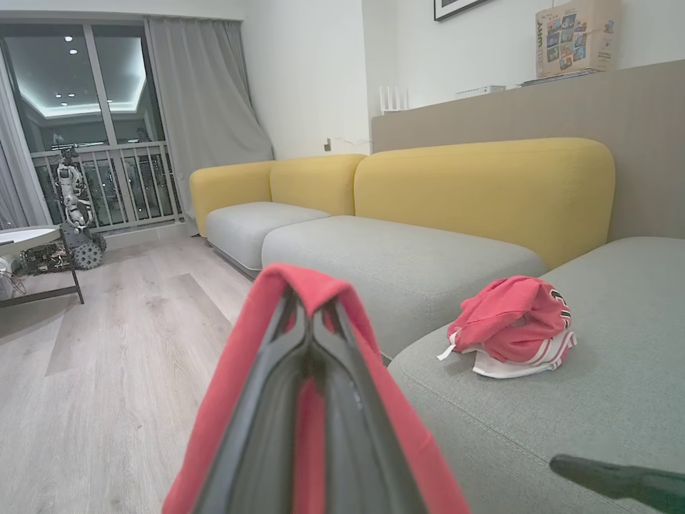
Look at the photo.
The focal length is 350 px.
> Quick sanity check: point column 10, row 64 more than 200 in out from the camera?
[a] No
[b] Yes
a
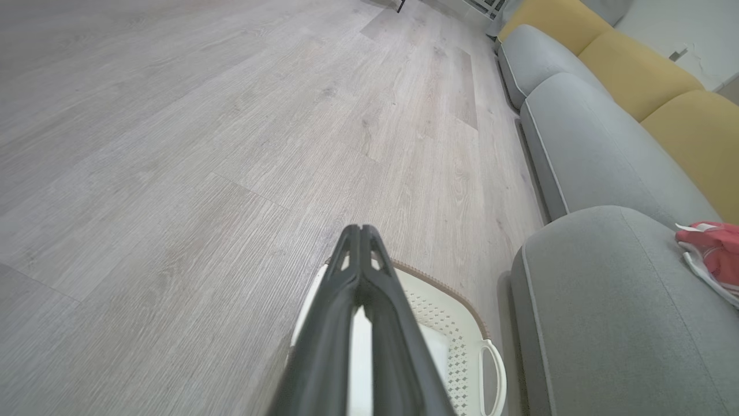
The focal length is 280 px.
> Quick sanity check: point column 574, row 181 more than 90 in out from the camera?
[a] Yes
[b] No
b
